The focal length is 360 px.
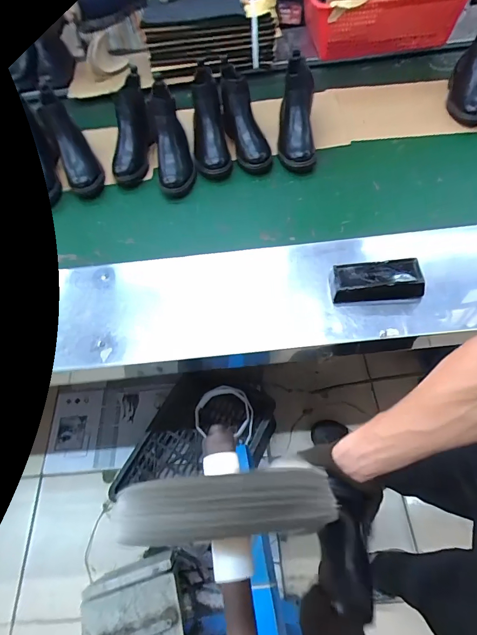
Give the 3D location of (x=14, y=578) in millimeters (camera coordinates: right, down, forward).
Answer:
(-660, 768, 1069)

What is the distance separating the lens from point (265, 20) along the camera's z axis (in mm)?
975

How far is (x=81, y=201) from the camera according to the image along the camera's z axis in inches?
34.10

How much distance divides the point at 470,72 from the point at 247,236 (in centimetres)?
67.5

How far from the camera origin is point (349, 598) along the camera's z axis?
1.603ft

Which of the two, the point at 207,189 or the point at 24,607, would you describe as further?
the point at 24,607

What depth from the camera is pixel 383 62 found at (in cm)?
108.2

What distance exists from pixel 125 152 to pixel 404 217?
0.661 meters

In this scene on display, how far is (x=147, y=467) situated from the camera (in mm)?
1036

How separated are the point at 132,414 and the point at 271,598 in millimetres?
783

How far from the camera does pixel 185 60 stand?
101.2 centimetres

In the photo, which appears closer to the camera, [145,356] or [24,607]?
[145,356]

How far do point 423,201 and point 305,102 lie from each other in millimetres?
374

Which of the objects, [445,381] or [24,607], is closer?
[445,381]

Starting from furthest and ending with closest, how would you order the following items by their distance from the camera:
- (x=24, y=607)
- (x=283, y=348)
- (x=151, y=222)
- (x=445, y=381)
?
(x=24, y=607) > (x=151, y=222) > (x=283, y=348) > (x=445, y=381)

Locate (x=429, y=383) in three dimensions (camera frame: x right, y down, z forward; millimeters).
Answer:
(200, 69, 378)

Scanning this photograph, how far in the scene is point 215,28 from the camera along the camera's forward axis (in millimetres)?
944

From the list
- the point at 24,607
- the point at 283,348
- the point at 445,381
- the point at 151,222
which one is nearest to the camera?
the point at 445,381

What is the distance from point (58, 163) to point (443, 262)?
0.902 metres

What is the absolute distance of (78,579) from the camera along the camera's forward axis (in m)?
1.059

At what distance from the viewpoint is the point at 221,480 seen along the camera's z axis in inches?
14.00

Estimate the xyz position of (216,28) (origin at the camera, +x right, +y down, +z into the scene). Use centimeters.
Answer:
(-5.8, -75.9, 94.3)

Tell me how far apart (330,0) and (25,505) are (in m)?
1.685
